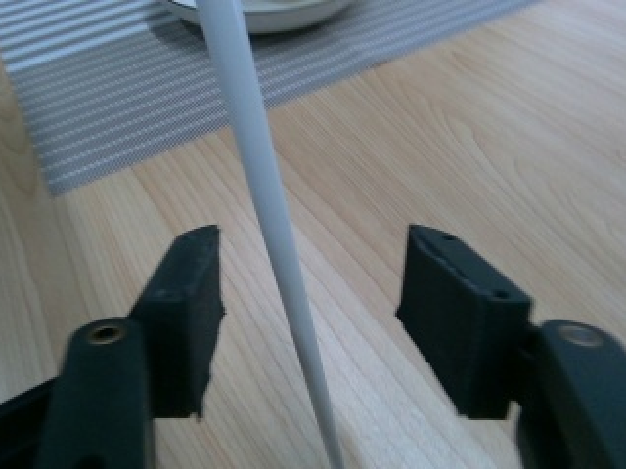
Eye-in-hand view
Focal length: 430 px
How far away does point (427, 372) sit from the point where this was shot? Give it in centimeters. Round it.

approx. 17 centimeters

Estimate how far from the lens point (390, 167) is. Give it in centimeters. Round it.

approx. 23 centimeters

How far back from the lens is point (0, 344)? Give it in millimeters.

approx. 165 millimeters

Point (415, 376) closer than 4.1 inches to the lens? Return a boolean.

false

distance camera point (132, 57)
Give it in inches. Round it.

approx. 12 inches

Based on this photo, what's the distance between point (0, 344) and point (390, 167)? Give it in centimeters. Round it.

approx. 20 centimeters

